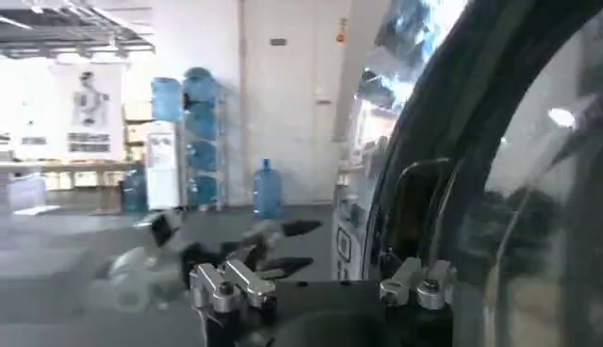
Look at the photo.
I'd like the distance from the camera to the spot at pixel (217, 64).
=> Depth: 7.7 ft.
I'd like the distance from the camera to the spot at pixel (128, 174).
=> Depth: 7.7 ft.
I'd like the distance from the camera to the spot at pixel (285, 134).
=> Depth: 8.0 ft.
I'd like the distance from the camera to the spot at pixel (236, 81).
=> Depth: 7.8 ft.
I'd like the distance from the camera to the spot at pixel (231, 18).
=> Depth: 7.6 ft.
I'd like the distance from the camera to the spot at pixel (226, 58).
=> Depth: 7.7 ft.
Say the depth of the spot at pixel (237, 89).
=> I'd say 7.8 ft.
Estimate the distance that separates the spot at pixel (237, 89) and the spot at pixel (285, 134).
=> Approximately 1.6 ft.
